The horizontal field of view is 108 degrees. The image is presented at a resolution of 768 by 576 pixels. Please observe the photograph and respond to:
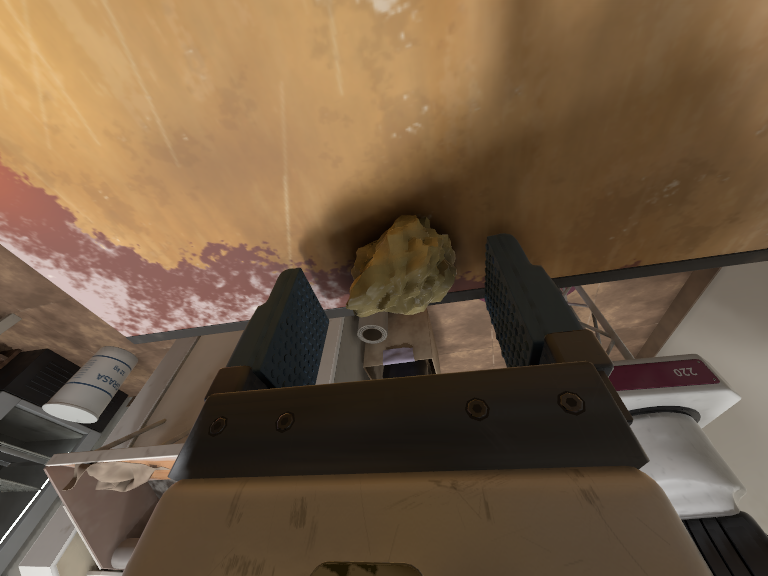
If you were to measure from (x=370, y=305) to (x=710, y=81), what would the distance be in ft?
0.454

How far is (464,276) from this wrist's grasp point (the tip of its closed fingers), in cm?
4.1

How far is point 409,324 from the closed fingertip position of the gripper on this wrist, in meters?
1.194

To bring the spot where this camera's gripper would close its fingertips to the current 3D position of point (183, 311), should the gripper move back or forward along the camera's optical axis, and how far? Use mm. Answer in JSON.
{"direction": "forward", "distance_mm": 42}

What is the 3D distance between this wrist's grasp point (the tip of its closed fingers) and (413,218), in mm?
31

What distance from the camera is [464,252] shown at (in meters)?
0.138

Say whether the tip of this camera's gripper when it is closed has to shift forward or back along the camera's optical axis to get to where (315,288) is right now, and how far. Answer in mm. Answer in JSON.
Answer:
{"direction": "forward", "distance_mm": 26}

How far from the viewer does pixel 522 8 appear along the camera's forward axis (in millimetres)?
80

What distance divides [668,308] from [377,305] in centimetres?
182.6

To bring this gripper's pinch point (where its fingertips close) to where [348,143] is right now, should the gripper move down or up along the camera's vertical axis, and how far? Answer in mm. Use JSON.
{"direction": "up", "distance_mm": 53}

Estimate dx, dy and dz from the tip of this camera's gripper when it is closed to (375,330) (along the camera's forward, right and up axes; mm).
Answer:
(1101, -43, -188)

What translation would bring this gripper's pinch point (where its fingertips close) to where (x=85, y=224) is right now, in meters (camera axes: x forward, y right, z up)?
(0.001, -0.147, 0.028)

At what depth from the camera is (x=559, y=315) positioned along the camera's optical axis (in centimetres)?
7.7

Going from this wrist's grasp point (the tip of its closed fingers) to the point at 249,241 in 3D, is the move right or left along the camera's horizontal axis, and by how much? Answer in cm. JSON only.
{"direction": "left", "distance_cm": 7.1}

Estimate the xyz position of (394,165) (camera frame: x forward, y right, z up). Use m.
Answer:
(0.111, 0.004, 0.048)

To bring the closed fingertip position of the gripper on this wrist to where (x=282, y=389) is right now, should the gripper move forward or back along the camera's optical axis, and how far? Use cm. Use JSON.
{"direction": "back", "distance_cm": 5.9}

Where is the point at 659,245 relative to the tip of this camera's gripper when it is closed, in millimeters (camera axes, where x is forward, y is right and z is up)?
(1, 124, 18)

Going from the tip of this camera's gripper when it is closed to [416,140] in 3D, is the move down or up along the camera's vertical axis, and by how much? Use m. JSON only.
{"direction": "up", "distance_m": 0.053}

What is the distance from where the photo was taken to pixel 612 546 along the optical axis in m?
0.040

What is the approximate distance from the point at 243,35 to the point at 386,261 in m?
0.084
